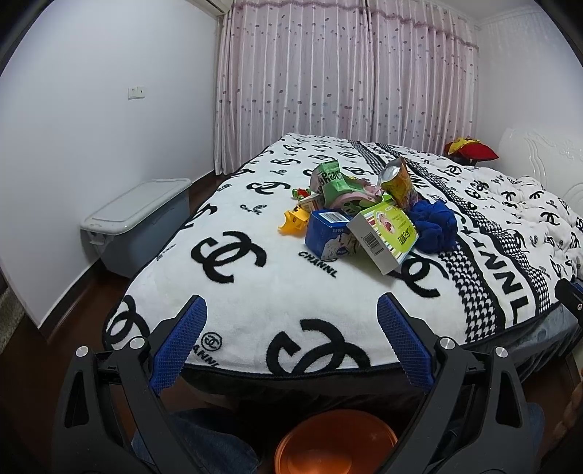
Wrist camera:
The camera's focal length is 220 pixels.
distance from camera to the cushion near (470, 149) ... 1546 millimeters
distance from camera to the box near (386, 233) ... 279 millimeters
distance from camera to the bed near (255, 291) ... 270 millimeters
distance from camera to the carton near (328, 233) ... 294 millimeters
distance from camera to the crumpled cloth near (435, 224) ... 327 millimeters
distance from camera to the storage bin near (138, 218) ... 842 millimeters
